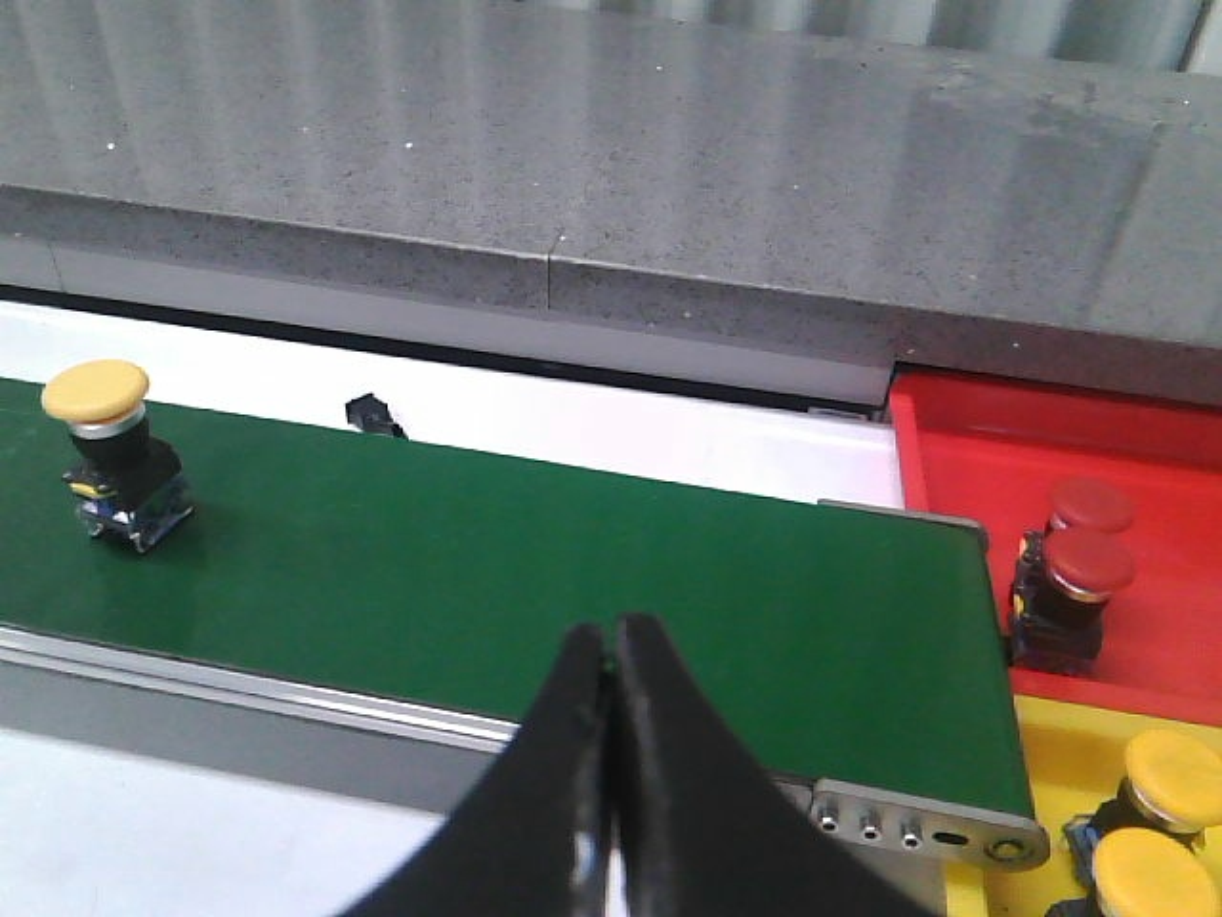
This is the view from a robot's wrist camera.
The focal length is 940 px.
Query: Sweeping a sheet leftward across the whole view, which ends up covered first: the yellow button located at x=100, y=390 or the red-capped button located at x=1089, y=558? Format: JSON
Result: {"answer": "the red-capped button"}
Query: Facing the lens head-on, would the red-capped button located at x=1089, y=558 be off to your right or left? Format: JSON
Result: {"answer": "left"}
